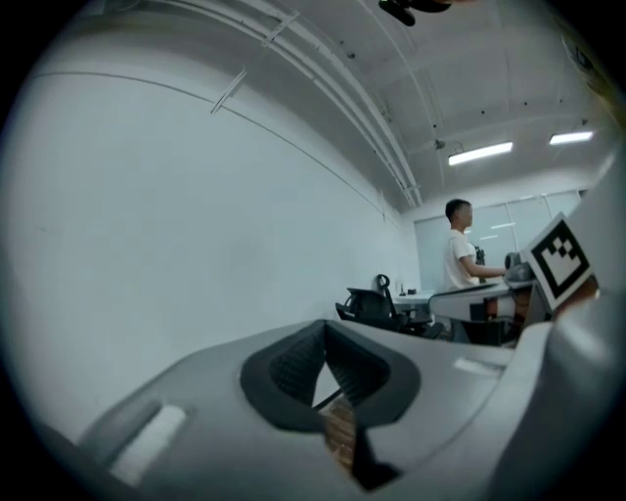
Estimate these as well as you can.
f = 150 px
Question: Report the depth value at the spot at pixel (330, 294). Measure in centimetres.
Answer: 118.0 centimetres.

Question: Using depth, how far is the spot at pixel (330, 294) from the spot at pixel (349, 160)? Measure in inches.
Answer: 66.8 inches.

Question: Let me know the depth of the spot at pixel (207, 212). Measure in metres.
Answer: 0.630 metres.

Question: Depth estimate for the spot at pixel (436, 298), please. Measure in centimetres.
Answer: 14.4 centimetres.

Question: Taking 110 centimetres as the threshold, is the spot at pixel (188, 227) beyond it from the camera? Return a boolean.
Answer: False

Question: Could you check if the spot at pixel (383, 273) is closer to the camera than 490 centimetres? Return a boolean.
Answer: True

